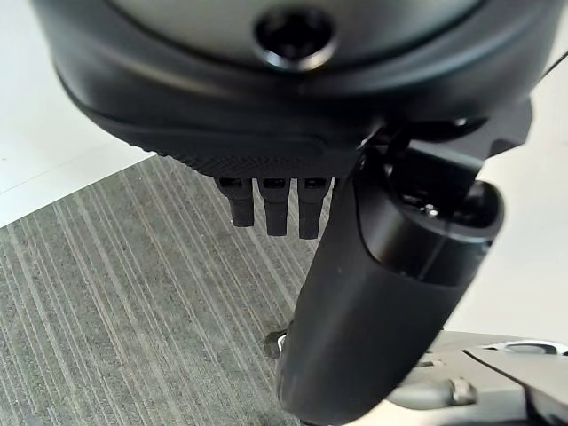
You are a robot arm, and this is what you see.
> How far into the scene is the spot at pixel (212, 387), counting from the camera? Round it. Reply in plain English.
Looking through the camera, the spot at pixel (212, 387) is about 22 inches away.
> Find the depth of the spot at pixel (203, 227). Round it. Reply in plain English.
The camera is separated from the spot at pixel (203, 227) by 24 inches.
> What distance is the spot at pixel (478, 79) from the camera at? Round it. Reply in plain English.
The distance from the camera to the spot at pixel (478, 79) is 2 inches.
> distance camera the spot at pixel (50, 210)
Round it. Reply in plain English.
Seen from the camera, the spot at pixel (50, 210) lies at a depth of 23 inches.
> Please tell me the depth of the spot at pixel (20, 392) as seen from the camera. Round it. Reply in plain English.
The range from the camera to the spot at pixel (20, 392) is 20 inches.
> Report the point-to-point distance between the spot at pixel (203, 227) and the spot at pixel (50, 210). Round it. Reply in plain English.
From the spot at pixel (203, 227) to the spot at pixel (50, 210) it is 13 inches.
